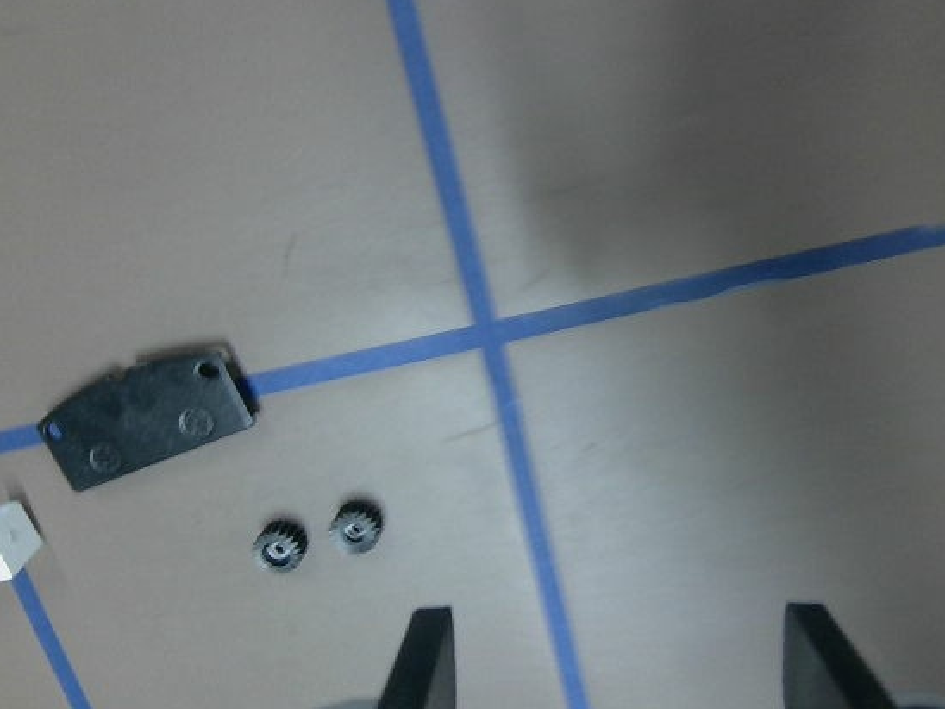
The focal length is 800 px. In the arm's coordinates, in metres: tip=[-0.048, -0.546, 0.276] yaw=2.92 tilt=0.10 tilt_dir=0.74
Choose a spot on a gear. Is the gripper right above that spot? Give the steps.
Gear: pixel (280, 549)
Where the gripper would land: (609, 409)
Error right in the picture ≈ -0.147 m
Error up in the picture ≈ -0.066 m
Picture right, in the arm's axes = (cos(yaw), sin(yaw)) = (cos(2.92), sin(2.92)) = (-0.976, 0.220)
Picture up, in the arm's axes = (-sin(yaw), cos(yaw)) = (-0.220, -0.976)
Move = error right × picture right + error up × picture up = -0.147 × (-0.976, 0.220) + (-0.066) × (-0.220, -0.976) = (0.158, 0.032) m
New position = tip + move = (-0.048, -0.546) + (0.158, 0.032) = (0.110, -0.514) m
Distance to move = √(0.158² + 0.032²) = 0.161 m
Lined up (within 0.02 m)? 0.161 ≥ 0.02, so no
